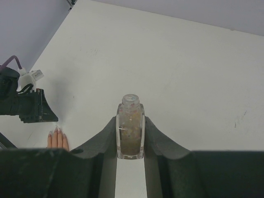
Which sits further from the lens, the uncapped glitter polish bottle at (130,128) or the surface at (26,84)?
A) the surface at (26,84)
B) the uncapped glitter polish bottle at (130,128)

A)

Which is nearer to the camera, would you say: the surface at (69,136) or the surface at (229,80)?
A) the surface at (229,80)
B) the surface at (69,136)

A)

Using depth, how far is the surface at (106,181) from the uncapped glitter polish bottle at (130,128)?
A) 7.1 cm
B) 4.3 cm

B)

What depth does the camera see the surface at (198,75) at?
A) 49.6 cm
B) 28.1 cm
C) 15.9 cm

A)

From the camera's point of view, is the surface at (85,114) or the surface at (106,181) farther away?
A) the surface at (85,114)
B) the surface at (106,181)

A)

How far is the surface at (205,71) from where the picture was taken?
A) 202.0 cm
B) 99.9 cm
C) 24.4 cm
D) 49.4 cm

D)

